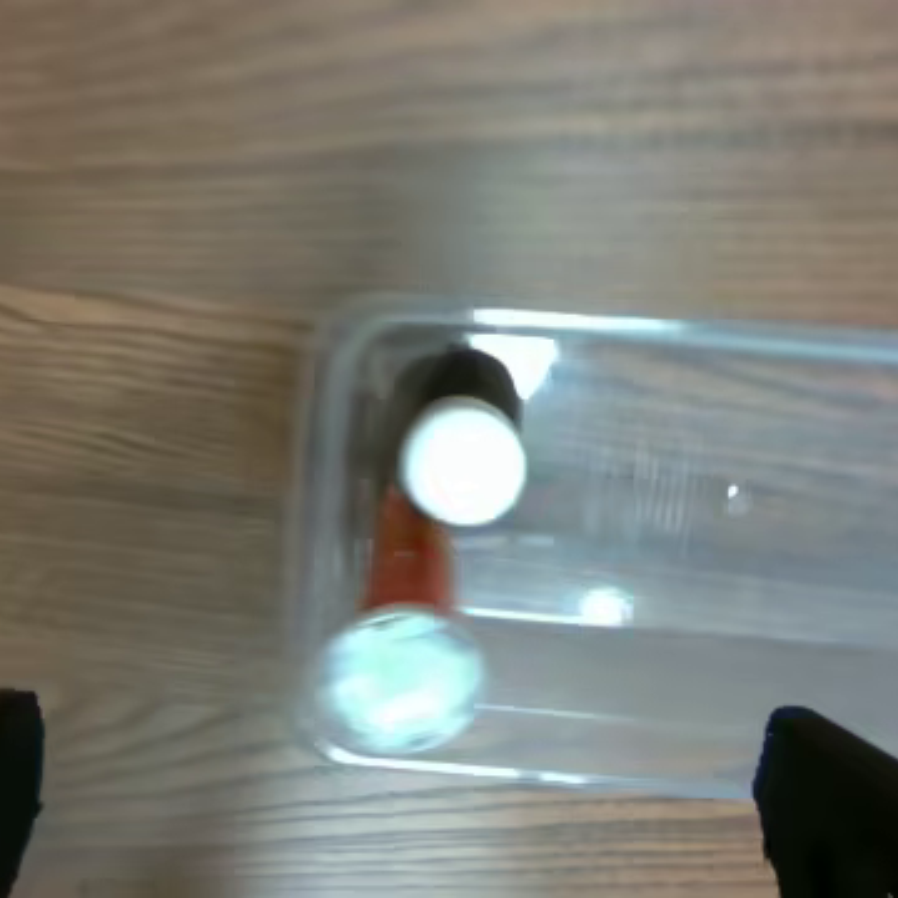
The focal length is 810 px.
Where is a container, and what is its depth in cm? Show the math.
Pixel: (846, 522)
Edge pixels: (731, 797), (767, 325)
Size in the image = sqrt((767 - 731)^2 + (797 - 325)^2) = 473 px
Physical size ≈ 19.7 cm
Depth = focal length * physical size / size in the image = 810 * 19.7 / 473 = 33.7 cm
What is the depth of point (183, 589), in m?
0.32
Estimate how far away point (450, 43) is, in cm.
28.4
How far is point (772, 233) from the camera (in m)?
0.30
